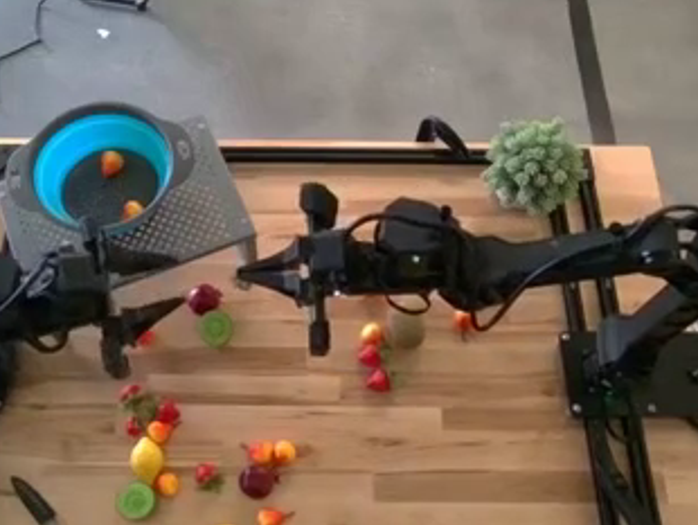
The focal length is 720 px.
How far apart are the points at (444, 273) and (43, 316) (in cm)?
42.2
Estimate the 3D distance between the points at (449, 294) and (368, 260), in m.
0.091
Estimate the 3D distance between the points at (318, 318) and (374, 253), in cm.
9.4
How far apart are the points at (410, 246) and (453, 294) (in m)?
0.089
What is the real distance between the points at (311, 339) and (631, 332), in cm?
42.2
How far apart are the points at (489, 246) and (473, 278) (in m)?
0.039
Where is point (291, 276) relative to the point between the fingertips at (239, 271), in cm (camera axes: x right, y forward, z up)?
5.6, -2.2, -0.5
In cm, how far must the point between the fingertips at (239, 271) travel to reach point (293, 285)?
6.6
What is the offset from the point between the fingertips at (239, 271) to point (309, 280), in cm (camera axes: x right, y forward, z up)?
7.6, -1.3, -1.0
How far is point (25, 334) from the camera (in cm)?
77.0
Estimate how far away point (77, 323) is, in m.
0.773
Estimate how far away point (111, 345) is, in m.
0.739
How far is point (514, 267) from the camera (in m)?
0.739
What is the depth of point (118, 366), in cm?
73.4
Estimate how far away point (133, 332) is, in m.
0.791
